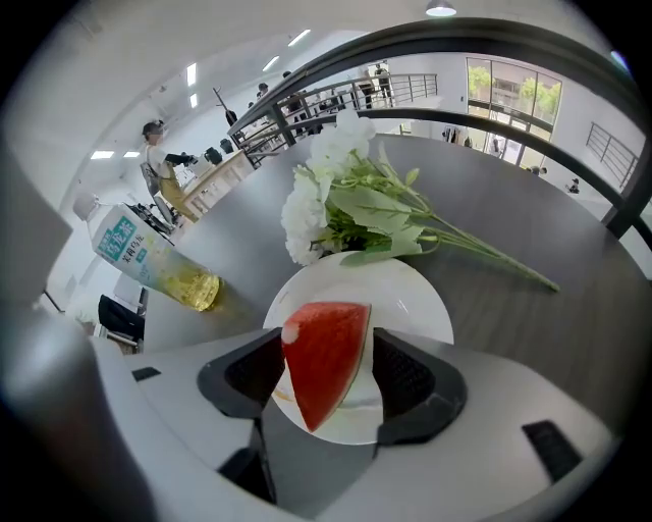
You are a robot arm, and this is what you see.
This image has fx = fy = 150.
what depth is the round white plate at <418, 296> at 10.8 centimeters.
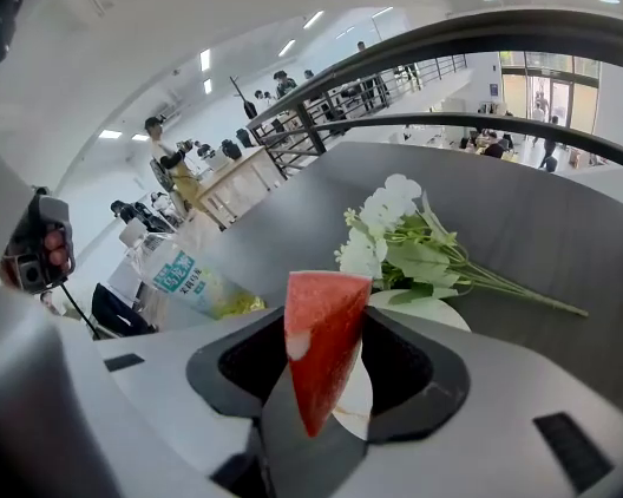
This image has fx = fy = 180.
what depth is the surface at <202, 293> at 19.7 centimeters.
